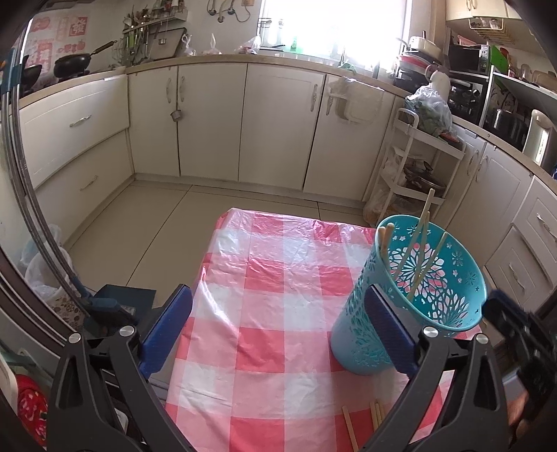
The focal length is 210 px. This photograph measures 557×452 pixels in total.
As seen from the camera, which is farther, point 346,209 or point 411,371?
point 346,209

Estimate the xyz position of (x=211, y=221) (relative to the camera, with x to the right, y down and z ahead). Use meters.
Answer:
(-0.321, -0.021, 1.024)

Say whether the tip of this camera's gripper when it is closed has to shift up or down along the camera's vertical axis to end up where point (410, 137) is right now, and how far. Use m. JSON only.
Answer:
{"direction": "up", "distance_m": 0.408}

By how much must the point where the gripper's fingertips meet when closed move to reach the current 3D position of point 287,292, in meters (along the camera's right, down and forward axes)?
(0.014, 0.057, 0.154)

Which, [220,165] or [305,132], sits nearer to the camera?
[305,132]

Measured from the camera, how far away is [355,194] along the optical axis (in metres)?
1.186

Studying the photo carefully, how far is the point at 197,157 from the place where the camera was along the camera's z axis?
1.112 metres

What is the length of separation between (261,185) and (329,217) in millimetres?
426

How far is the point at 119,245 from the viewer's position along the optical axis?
805 mm

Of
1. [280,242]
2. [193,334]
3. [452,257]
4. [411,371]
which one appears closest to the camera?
[411,371]

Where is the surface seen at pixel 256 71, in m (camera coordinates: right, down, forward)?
(-0.094, -0.719, 0.809)

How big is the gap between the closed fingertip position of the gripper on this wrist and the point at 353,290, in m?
0.100

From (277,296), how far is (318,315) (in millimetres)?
61

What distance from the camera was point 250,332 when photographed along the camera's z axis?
23.2 centimetres

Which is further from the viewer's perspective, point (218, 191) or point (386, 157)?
point (218, 191)

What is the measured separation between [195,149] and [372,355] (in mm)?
1199

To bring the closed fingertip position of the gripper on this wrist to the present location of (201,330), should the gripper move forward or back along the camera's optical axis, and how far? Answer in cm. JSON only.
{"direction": "forward", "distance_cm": 8.9}

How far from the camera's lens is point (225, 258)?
0.311 metres

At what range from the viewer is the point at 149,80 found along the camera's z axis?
79.4 centimetres

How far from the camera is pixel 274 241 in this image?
35.8 centimetres

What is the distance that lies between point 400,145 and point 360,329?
95.7cm

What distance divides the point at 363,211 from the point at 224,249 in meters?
0.949

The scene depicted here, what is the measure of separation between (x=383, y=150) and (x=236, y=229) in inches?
38.21

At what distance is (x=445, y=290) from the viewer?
17.6 cm

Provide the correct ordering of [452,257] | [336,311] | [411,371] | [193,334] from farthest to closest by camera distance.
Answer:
[336,311] > [193,334] > [452,257] > [411,371]

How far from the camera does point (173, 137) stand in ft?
3.369

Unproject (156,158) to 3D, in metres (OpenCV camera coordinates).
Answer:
(-0.732, -0.409, 1.111)
